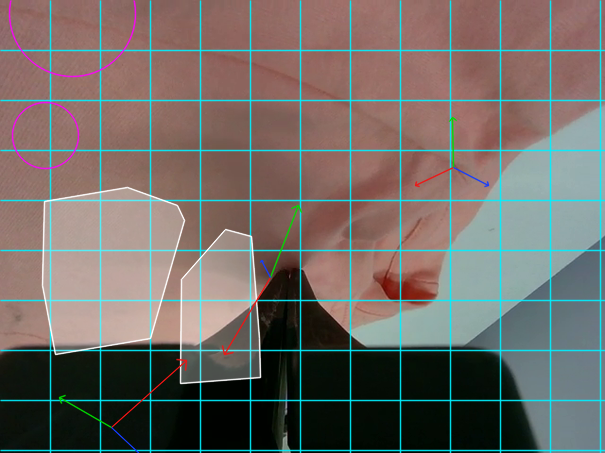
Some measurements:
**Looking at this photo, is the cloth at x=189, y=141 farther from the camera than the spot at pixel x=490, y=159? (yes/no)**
no

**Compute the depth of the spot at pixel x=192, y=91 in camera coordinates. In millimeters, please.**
90 mm

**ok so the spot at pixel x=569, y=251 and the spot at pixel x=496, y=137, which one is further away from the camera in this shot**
the spot at pixel x=569, y=251

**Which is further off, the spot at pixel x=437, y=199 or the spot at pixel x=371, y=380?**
the spot at pixel x=437, y=199

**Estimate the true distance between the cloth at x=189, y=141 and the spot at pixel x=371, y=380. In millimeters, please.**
85 mm

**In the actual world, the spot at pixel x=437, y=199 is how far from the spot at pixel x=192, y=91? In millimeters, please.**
87 mm

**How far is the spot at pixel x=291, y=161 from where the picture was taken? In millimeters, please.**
112 mm

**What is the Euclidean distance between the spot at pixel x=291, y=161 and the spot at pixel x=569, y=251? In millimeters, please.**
237 mm

